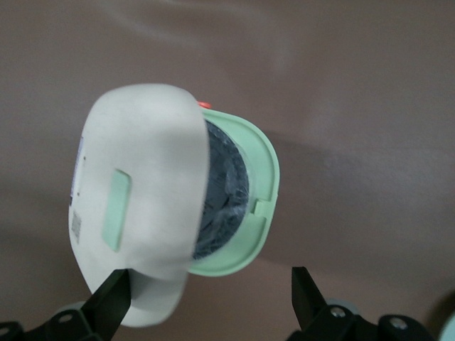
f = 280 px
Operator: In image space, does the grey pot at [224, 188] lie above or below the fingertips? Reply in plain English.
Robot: The grey pot at [224, 188] appears above the fingertips in the 2D image.
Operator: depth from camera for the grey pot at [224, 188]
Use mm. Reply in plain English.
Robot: That's 215mm.
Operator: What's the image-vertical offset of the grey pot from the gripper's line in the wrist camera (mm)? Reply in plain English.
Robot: 32mm up relative to the gripper axis.
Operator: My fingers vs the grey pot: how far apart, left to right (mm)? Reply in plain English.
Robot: Should be 4mm to the right.
